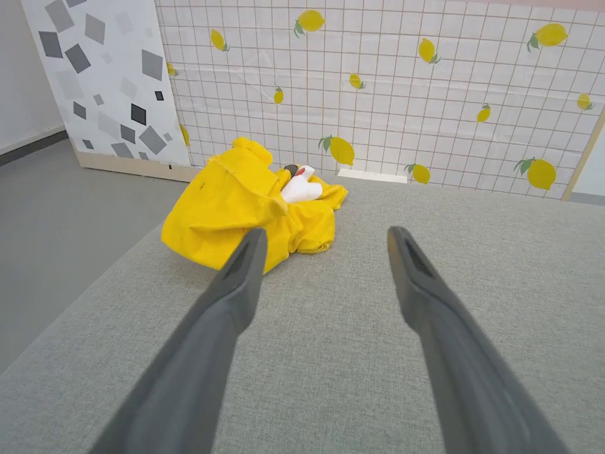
the spot at (7, 19) depth beyond the spot at (407, 57) (centimetres) = 46
depth of the garment near (229, 202) (centimetres) = 29
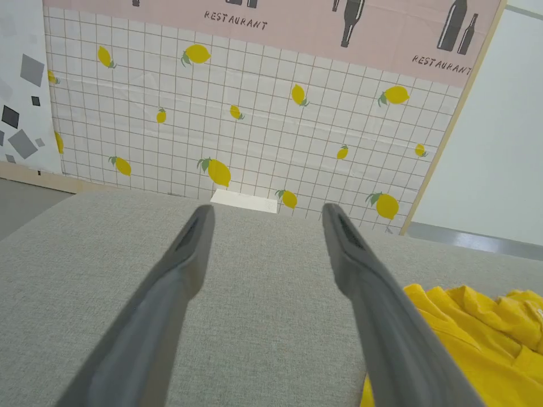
the spot at (99, 56) depth beyond the spot at (381, 291) (centimetres) = 70
depth of the spot at (147, 218) (centimetres) = 38
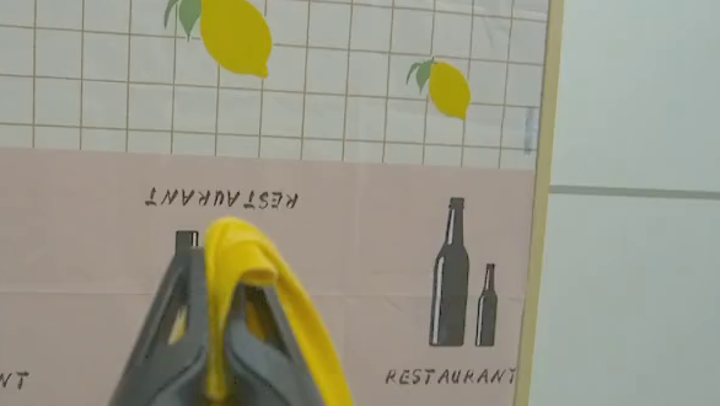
the spot at (617, 278) depth beyond the spot at (418, 42) (centimetres) = 37
depth of the spot at (452, 356) (centimetres) = 79
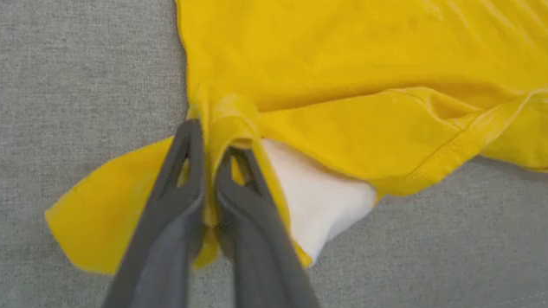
depth of the spot at (24, 291) (centimetres) = 16
